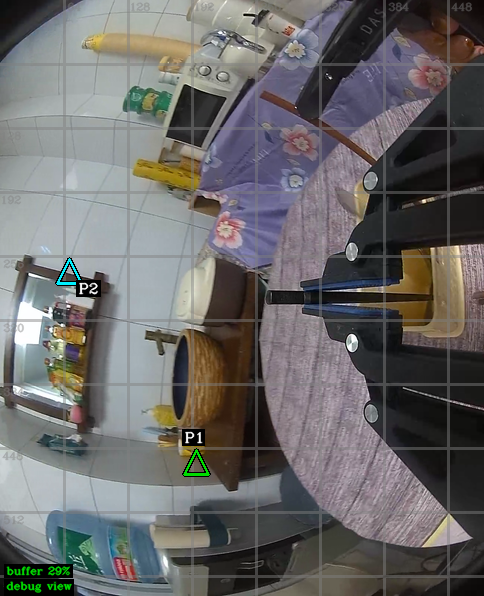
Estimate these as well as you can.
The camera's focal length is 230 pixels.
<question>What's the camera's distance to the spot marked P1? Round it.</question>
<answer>The spot marked P1 has a depth from the camera of 30in.</answer>
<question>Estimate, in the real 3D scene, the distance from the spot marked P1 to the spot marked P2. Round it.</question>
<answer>A straight line from the spot marked P1 to the spot marked P2 would be 42in long.</answer>
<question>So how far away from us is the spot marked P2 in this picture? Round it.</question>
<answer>From the lens, the spot marked P2 is about 34in away.</answer>
